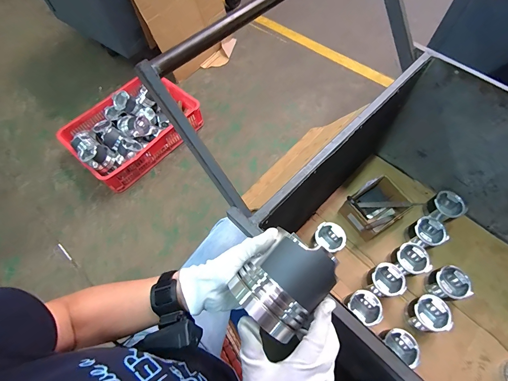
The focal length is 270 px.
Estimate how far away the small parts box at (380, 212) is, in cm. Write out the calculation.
Opposite edges: (352, 226), (396, 187)
True size: about 21.3 cm
Size in pixels = sqrt((396 - 352)^2 + (226 - 187)^2) = 59 px
Depth = focal length * true size / size in pixels = 270 * 21.3 / 59 = 97.5 cm
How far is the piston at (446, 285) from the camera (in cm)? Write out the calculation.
Opposite edges: (424, 284), (471, 284)
True size: about 14.7 cm
Size in pixels = 471 - 424 = 47 px
Depth = focal length * true size / size in pixels = 270 * 14.7 / 47 = 84.4 cm
